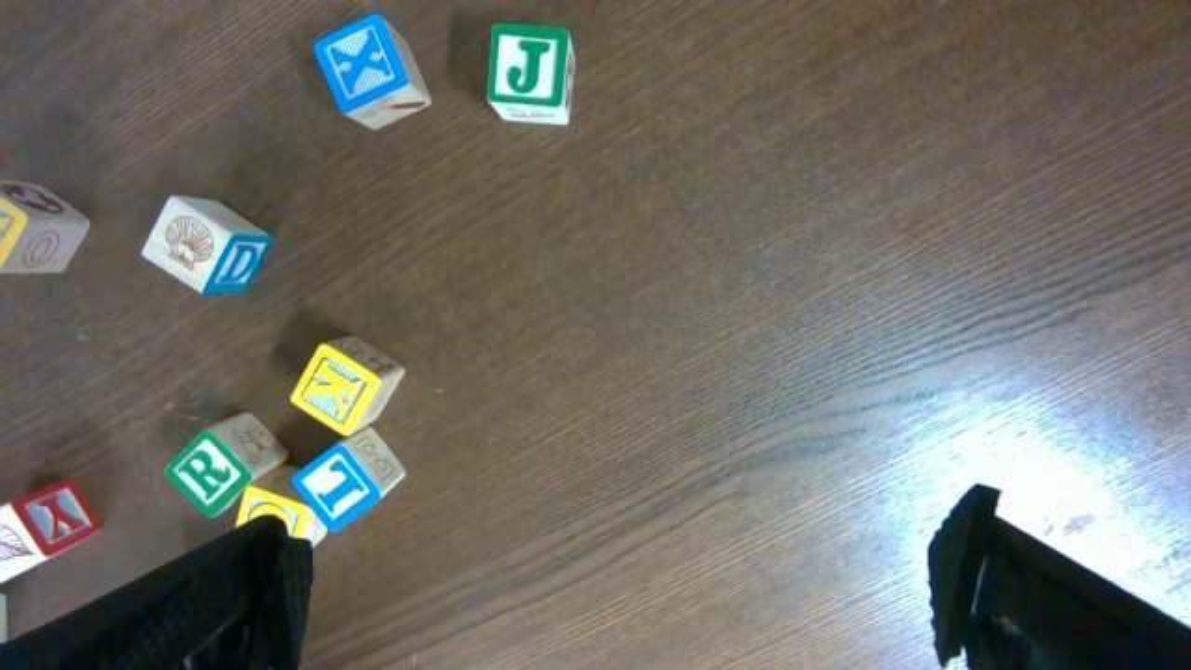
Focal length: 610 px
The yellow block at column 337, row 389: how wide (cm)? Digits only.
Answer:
3.0
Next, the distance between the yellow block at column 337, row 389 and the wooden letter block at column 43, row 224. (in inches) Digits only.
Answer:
5.9
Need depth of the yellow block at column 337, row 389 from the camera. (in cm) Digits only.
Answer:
25.4
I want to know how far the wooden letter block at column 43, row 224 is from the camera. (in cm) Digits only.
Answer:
26.1
